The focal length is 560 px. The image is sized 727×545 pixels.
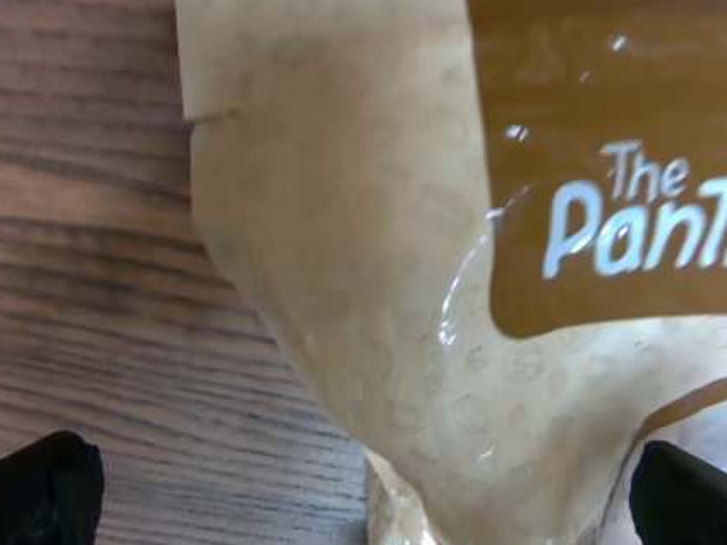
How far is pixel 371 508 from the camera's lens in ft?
0.44

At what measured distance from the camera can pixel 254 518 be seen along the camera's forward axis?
0.445ft

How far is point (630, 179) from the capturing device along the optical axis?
0.08 m

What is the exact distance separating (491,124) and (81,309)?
0.09 metres

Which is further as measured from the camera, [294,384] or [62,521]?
[294,384]

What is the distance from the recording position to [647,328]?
87 millimetres

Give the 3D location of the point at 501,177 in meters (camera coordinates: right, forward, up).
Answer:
(0.019, 0.075, 0.013)

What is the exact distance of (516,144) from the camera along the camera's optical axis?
2.95 inches

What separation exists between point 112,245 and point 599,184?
0.09 meters

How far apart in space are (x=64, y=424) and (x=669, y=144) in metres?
0.13

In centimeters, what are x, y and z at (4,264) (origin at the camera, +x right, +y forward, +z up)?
(-7.6, 11.7, 0.2)

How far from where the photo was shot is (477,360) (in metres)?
0.08

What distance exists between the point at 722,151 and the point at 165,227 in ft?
0.33

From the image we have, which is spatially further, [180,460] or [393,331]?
[180,460]

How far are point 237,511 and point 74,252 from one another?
7.2 centimetres

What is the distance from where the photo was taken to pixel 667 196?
3.08 inches

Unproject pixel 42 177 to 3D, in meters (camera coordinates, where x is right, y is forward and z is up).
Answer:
(-0.065, 0.112, 0.019)

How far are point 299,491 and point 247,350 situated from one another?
0.125 ft

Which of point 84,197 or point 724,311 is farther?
point 84,197

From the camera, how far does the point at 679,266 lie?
0.08 m

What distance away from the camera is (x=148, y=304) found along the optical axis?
0.392 ft
